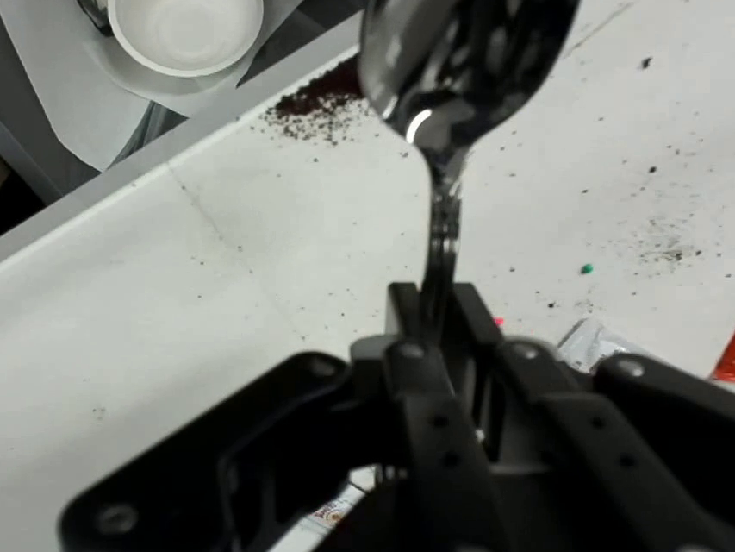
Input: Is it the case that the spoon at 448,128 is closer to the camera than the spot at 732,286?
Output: yes
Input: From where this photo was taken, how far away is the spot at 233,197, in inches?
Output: 10.0 inches
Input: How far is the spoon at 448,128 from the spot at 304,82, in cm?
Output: 10.5 centimeters
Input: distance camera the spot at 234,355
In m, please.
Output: 0.298 meters
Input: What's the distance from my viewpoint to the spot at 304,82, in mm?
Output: 235 millimeters
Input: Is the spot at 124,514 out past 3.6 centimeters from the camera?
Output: yes
